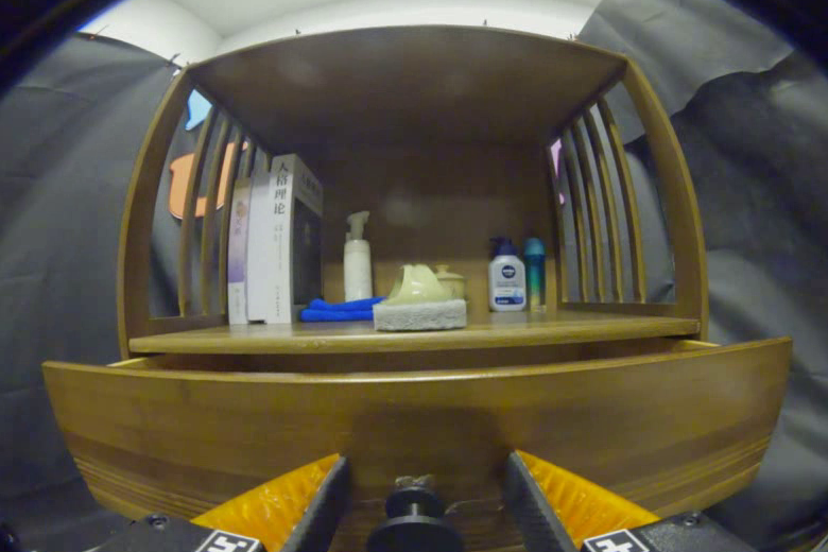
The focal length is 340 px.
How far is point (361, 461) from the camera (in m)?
0.146
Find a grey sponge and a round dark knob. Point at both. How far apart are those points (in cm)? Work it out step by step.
Grey sponge: at (442, 314), depth ≈ 25.7 cm
Round dark knob: at (413, 540), depth ≈ 10.2 cm
Offset in the image plane ≈ 10.2 cm
Depth offset = 25.7 − 10.2 = 15.5 cm
Distance = √(offset in the image plane² + depth offset²) = √(10.2² + 15.5²) = 18.6 cm
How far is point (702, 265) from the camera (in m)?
0.242
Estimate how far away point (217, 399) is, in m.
0.141
